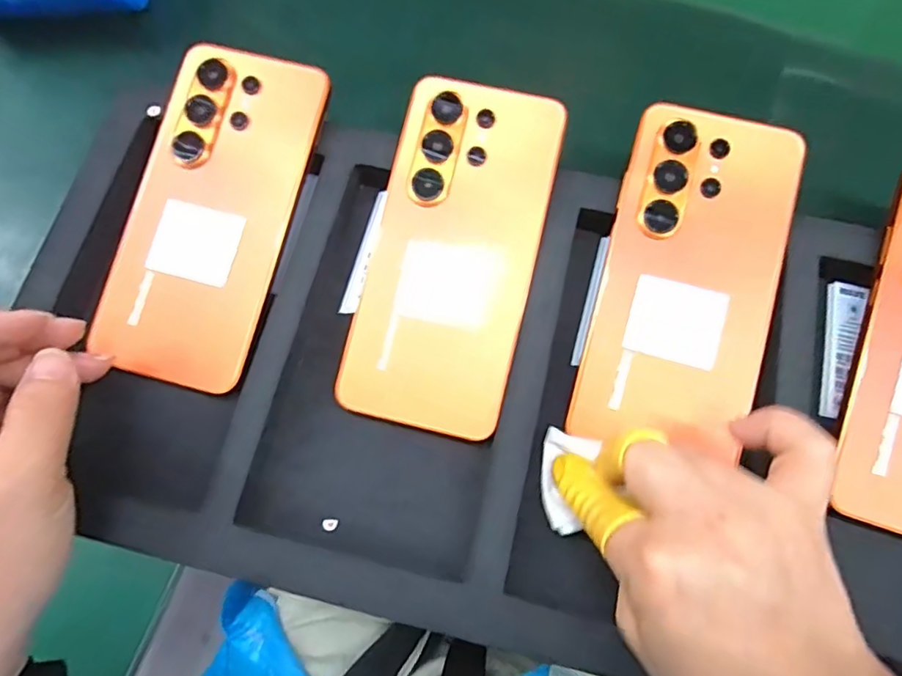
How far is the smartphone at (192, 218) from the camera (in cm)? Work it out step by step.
Edge pixels: (264, 55), (159, 381)
True size across the view ≈ 16.8 cm
Apparent size = sqrt((264 - 159)^2 + (381 - 55)^2) = 342 px
Focal length ≈ 560 px
Depth = focal length * true size / apparent size = 560 * 16.8 / 342 = 27.5 cm
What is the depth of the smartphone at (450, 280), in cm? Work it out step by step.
Edge pixels: (496, 88), (411, 427)
True size across the view ≈ 16.7 cm
Apparent size = sqrt((496 - 411)^2 + (427 - 88)^2) = 349 px
Depth = focal length * true size / apparent size = 560 * 16.7 / 349 = 26.8 cm
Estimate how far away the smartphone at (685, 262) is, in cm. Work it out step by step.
Edge pixels: (729, 115), (655, 429)
True size across the view ≈ 14.9 cm
Apparent size = sqrt((729 - 655)^2 + (429 - 115)^2) = 323 px
Depth = focal length * true size / apparent size = 560 * 14.9 / 323 = 25.8 cm
